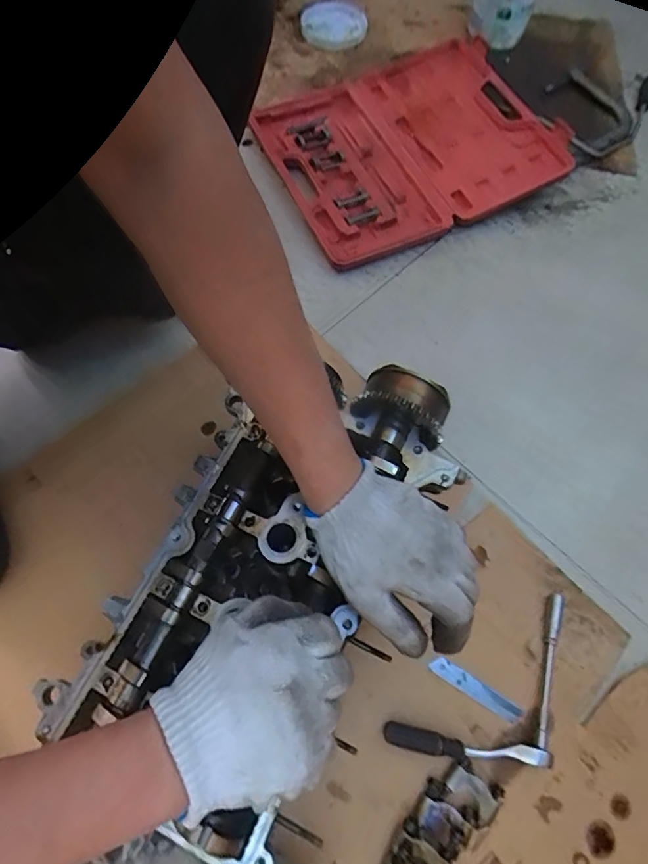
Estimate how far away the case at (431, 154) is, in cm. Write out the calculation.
Edges: (307, 225), (571, 129)
Actual span across the line of sight ~ 43.1 cm
Span in pixels = sqrt((571 - 307)**2 + (225 - 129)**2) = 281 px
Focal length ~ 480 px
Distance from the camera = focal length * actual span / span in pixels = 480 * 43.1 / 281 = 73.6 cm
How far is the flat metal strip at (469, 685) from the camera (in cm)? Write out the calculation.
Edges: (431, 659), (519, 719)
Actual span across the line of sight ~ 10.4 cm
Span in pixels = sqrt((519 - 431)**2 + (719 - 659)**2) = 107 px
Distance from the camera = focal length * actual span / span in pixels = 480 * 10.4 / 107 = 46.7 cm
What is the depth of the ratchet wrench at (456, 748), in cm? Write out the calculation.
Edges: (382, 727), (548, 727)
Actual span across the line of sight ~ 15.8 cm
Span in pixels = 548 - 382 = 166 px
Distance from the camera = focal length * actual span / span in pixels = 480 * 15.8 / 166 = 45.7 cm
